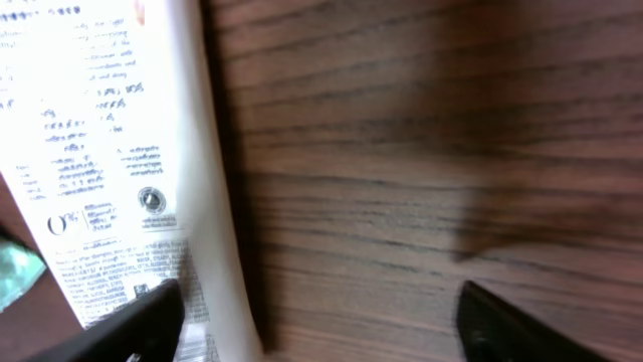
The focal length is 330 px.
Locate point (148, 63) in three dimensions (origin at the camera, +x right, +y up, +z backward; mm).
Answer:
(-43, 29, -82)

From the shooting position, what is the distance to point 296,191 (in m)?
0.114

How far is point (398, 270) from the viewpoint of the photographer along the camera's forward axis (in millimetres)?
116

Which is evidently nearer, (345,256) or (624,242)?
(624,242)

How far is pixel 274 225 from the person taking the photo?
12.3 centimetres

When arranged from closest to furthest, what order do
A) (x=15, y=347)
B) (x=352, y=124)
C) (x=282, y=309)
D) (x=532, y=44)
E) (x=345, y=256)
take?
(x=532, y=44) → (x=352, y=124) → (x=345, y=256) → (x=282, y=309) → (x=15, y=347)

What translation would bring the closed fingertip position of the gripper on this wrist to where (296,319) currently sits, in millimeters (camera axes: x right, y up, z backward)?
(-9, -27, -49)

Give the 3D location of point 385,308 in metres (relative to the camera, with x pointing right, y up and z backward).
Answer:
(0.026, -0.049, -0.125)

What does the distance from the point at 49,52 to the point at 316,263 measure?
4.02 inches

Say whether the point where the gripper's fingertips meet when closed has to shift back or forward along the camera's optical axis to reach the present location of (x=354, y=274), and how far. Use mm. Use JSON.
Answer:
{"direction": "forward", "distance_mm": 28}

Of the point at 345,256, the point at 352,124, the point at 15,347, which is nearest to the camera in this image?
the point at 352,124

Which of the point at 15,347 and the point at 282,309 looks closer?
the point at 282,309

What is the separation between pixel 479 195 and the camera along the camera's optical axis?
9.5cm

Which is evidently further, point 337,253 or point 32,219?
point 337,253

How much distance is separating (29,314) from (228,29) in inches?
10.36

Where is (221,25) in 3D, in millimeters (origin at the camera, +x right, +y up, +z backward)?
(-29, 46, -96)

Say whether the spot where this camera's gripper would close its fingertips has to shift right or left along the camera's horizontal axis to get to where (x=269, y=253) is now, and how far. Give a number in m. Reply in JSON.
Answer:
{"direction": "left", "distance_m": 0.019}

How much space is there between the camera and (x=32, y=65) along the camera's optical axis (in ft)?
0.257

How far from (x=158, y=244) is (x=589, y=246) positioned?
0.125m

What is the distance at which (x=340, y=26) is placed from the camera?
87 mm

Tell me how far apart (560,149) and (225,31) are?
98 mm

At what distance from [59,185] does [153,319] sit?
4.5 cm

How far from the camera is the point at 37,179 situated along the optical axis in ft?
0.282

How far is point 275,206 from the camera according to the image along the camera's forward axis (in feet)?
0.392

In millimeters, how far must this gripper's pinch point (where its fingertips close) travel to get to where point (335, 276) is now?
31

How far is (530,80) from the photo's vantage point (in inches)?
3.10

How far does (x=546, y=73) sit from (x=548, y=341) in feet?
0.194
